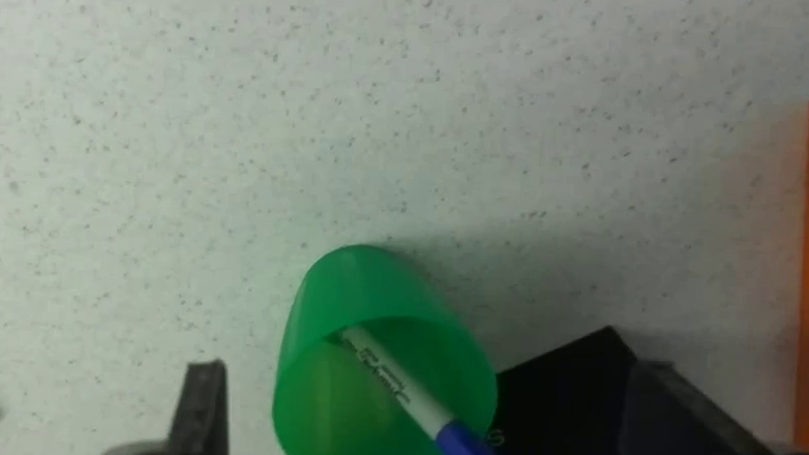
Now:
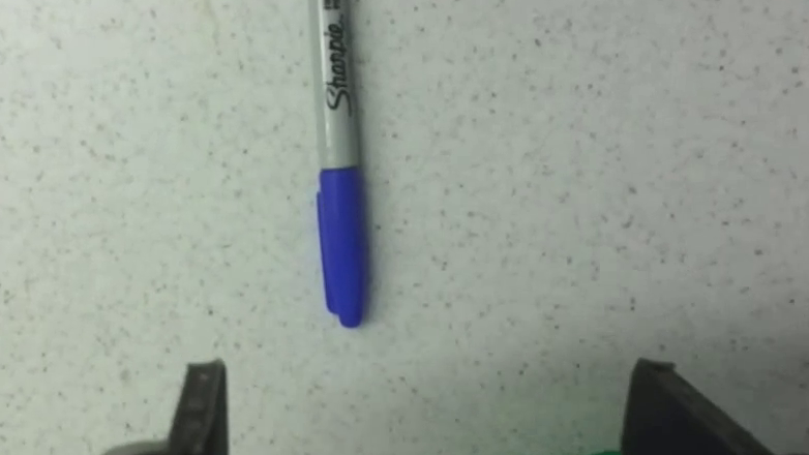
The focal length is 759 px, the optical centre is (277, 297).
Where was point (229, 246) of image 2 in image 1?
[82, 64]
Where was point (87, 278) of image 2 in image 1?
out of view
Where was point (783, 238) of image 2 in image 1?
[555, 12]
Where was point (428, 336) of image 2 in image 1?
[267, 127]
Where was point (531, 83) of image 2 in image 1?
out of view
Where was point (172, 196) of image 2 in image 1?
[22, 22]
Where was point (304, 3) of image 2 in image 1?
out of view
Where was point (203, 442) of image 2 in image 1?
on the gripper
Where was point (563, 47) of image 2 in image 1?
out of view
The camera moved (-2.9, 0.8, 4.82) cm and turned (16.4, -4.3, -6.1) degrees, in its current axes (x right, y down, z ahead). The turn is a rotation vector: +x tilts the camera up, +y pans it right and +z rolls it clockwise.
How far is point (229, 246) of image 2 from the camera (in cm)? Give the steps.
In image 1: (82, 64)
Lens distortion: small
With the camera's turn undone = (82, 64) rotated by (-16.4, 4.3, 6.1) degrees = (162, 275)
Shift in x = 162 − 229 = -67 px
Pixels from centre = 162 − 277 = -115 px
Depth = (focal length × move right − pixels from centre × move ahead) ÷ shift = (759 × (-2.9) − (-115) × 4.82) ÷ (-67) = (-2201.1 − (-554.3)) ÷ (-67) = -1646.8 ÷ (-67) = 24.6 cm
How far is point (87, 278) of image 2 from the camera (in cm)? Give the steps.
In image 1: out of view, so can't triangulate
Depth by eye ≈ 25.5 cm
